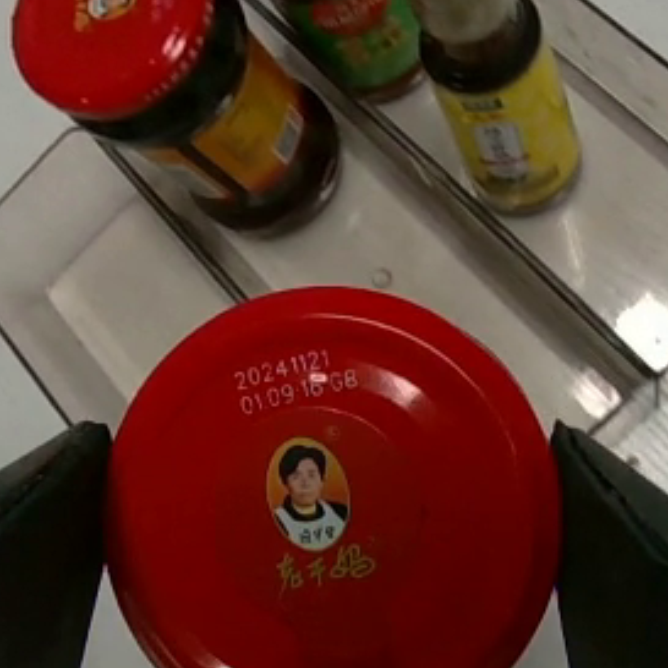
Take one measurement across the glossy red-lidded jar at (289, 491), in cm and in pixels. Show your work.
Real span ≈ 6.3 cm
Edge pixels: (139, 391), (522, 647)
Span in pixels = √((522 − 139)² + (647 − 391)²) = 461 px
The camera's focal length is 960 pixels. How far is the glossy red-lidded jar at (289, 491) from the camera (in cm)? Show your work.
Depth = focal length × real span ÷ span in pixels = 960 × 6.3 ÷ 461 = 13.1 cm
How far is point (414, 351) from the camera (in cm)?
13.1
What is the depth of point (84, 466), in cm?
12.8
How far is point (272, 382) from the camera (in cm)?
13.2
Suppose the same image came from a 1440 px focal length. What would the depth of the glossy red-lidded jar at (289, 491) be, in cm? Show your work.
Depth = focal length × real span ÷ span in pixels = 1440 × 6.3 ÷ 461 = 19.7 cm
